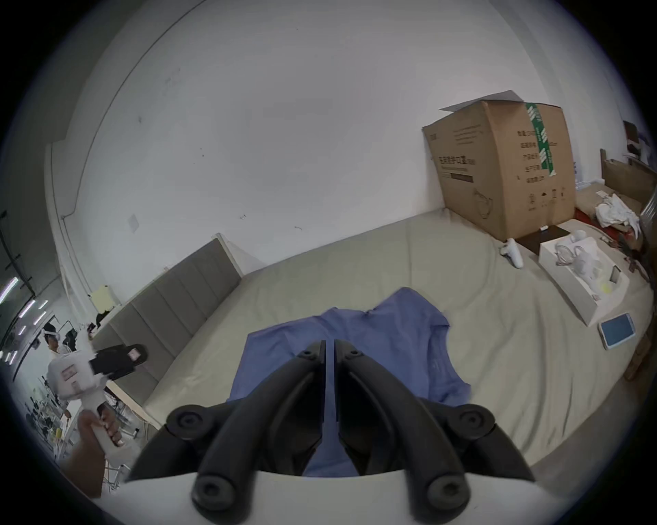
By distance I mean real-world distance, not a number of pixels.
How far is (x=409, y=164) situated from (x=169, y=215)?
1.886 m

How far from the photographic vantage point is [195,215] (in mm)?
1267

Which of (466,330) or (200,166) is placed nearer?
(466,330)

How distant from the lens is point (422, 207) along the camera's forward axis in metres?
1.074

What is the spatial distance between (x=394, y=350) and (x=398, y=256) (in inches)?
17.70

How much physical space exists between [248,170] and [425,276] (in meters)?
1.160

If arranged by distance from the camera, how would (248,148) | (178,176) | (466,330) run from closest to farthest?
(466,330)
(248,148)
(178,176)

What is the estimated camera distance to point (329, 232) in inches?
48.15

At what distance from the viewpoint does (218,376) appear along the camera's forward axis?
1.660ft

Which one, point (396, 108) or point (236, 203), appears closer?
point (396, 108)

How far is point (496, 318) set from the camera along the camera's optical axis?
0.319 m

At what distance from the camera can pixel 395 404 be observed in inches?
2.07

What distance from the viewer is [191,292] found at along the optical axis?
3.024ft

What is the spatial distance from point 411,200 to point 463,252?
59.7 cm

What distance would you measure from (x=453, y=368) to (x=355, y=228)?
996 mm

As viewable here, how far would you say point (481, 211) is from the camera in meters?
0.628

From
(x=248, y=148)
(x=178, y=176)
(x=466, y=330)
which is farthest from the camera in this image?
(x=178, y=176)

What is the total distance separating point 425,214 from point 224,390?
126.1cm

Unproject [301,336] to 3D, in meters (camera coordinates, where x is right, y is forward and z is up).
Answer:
(-0.078, 0.545, -0.218)

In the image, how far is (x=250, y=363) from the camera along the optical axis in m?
0.519

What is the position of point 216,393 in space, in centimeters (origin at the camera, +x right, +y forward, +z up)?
(-34.1, 43.7, -39.6)

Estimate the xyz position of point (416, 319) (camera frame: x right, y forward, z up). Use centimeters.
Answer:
(20.6, 41.3, -13.3)
